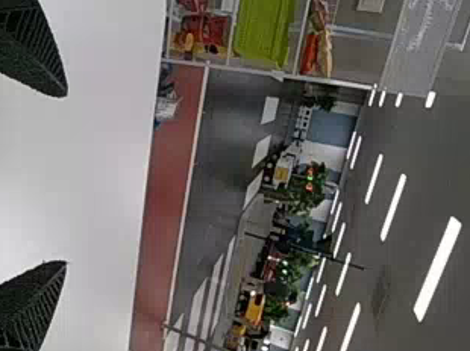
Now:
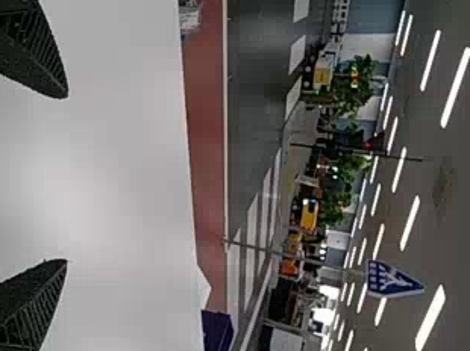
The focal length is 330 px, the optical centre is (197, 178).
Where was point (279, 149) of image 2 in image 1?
[234, 236]
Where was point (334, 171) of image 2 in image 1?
[284, 265]
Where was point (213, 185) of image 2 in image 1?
[162, 264]
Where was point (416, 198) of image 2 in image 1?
[357, 306]
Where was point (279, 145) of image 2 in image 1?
[234, 233]
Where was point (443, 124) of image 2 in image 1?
[382, 238]
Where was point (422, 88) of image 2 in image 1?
[366, 201]
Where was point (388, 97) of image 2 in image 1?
[338, 203]
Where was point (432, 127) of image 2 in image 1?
[374, 239]
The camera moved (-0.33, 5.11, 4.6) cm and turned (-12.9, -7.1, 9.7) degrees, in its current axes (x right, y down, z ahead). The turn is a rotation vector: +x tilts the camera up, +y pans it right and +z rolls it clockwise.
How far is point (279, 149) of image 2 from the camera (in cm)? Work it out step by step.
Same point in image 1: (234, 236)
Lens distortion: small
With the camera's turn undone = (234, 236) rotated by (12.9, 7.1, -9.7) degrees = (279, 151)
Shift in y = 151 − 149 = 2 px, too small to triangulate
Estimated depth ≈ 650.9 cm
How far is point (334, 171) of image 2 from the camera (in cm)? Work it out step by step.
Same point in image 1: (284, 265)
Lens distortion: small
With the camera's turn undone = (284, 265) rotated by (12.9, 7.1, -9.7) degrees = (334, 172)
Shift in y = 172 − 171 = 1 px, too small to triangulate
Estimated depth ≈ 1080.5 cm
